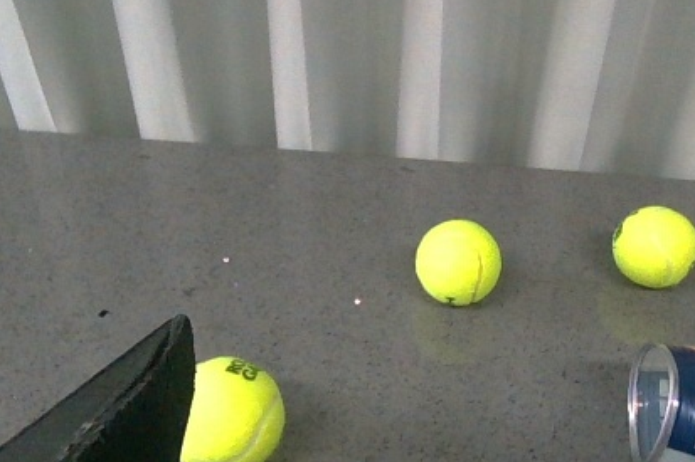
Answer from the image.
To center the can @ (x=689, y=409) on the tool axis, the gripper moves 0.151 metres to the right and 0.214 metres down.
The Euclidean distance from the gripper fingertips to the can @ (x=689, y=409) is 0.322 metres.
